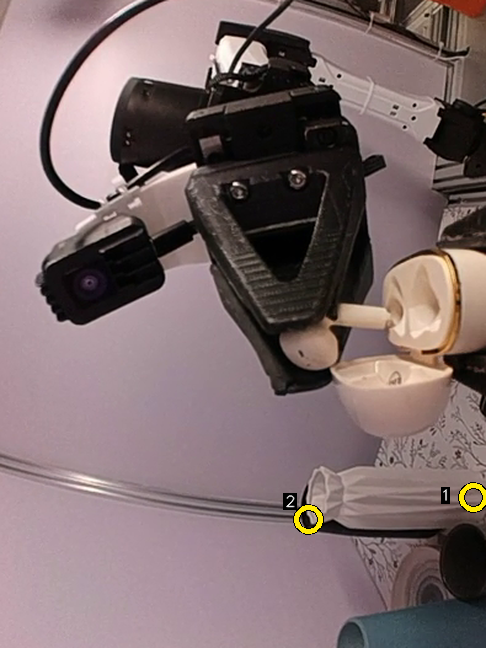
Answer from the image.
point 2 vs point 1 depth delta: 69 mm
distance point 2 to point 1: 222 mm
